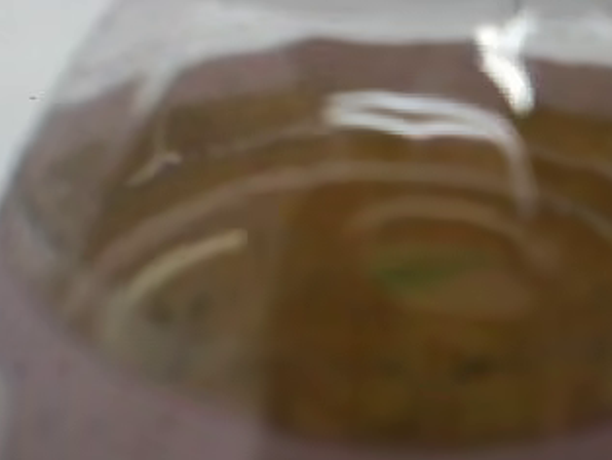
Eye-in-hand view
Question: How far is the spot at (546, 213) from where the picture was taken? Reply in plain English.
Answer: I'd estimate 37.5 cm.

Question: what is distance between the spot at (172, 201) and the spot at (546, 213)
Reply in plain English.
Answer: Best guess: 14.8 cm.

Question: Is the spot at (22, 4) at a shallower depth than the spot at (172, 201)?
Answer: nope

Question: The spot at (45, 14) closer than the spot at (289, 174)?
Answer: nope

